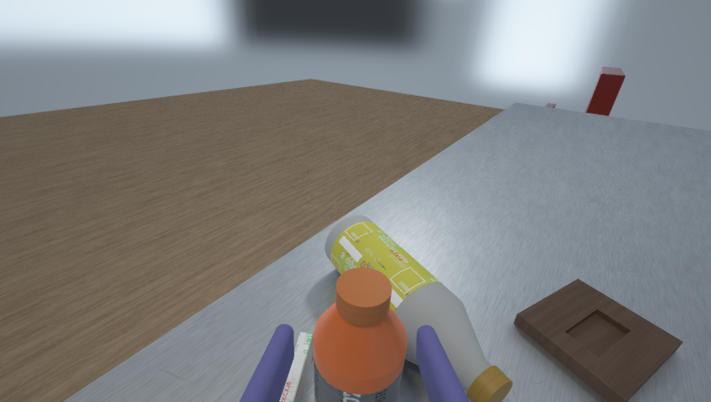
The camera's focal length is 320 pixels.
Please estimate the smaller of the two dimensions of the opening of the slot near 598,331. approx. 0.029 m
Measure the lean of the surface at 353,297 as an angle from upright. approx. 90°
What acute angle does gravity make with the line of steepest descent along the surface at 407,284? approx. 71°
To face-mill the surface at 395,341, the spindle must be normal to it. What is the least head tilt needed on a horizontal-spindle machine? approx. 31°
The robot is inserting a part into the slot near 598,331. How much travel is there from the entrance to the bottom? approx. 0.006 m
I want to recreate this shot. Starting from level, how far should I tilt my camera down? approx. 28°
